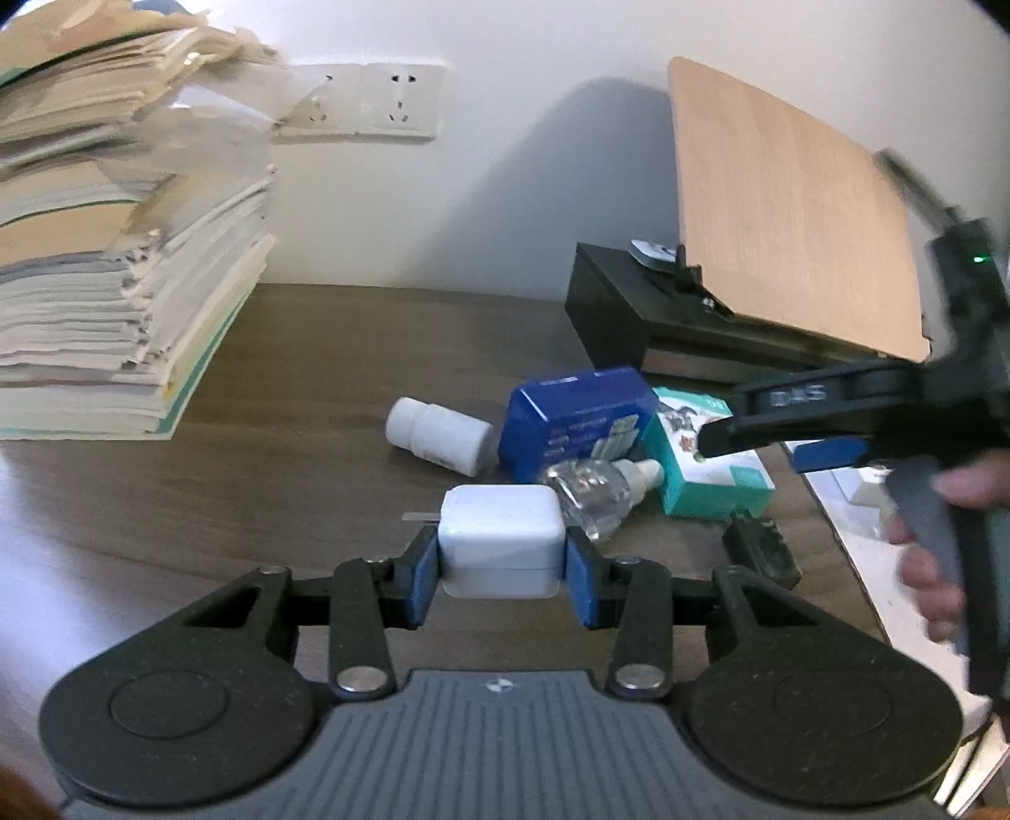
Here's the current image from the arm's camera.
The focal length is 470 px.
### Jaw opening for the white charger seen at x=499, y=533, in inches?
1.3 in.

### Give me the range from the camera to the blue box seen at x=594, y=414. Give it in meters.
0.250 m.

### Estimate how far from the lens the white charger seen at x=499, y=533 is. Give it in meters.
0.124 m.

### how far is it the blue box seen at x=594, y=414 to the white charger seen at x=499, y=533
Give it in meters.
0.140 m.

